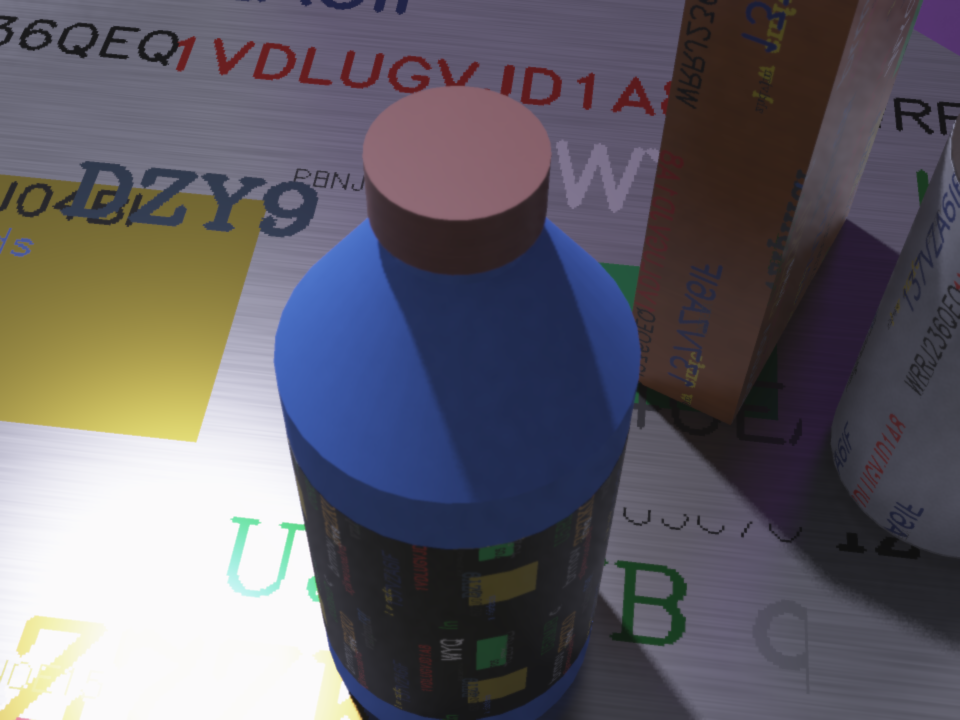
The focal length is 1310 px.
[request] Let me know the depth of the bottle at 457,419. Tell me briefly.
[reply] About 22.3 cm from the camera.
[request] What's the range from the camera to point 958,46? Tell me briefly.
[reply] Roughly 47.4 cm from the viewpoint.
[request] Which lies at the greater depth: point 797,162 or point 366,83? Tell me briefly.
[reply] Point 366,83, by depth.
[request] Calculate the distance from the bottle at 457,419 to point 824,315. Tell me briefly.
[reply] About 21.4 cm.
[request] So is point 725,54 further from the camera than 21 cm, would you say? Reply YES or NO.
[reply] YES
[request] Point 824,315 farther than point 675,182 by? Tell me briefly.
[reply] It's 8.5 cm deeper.
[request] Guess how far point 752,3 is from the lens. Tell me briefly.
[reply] About 27.0 cm from the camera.
